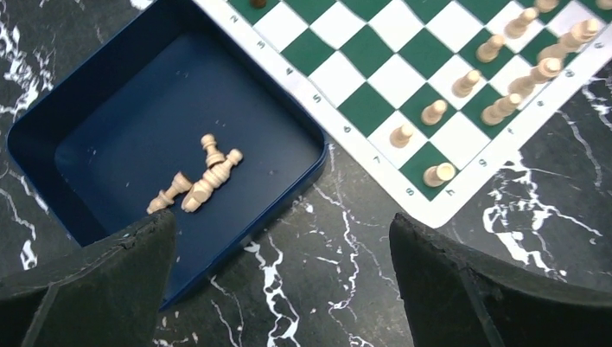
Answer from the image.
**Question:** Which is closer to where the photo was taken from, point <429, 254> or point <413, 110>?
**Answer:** Point <429, 254> is closer to the camera.

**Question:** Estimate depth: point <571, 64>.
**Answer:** Roughly 33.1 cm.

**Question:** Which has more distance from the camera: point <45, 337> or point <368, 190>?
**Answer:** Point <368, 190> is the more distant one.

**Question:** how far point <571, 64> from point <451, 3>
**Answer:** It comes to 11.5 cm.

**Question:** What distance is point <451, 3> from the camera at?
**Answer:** Depth: 34.1 cm.

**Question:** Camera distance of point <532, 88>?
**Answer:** About 31.5 cm from the camera.

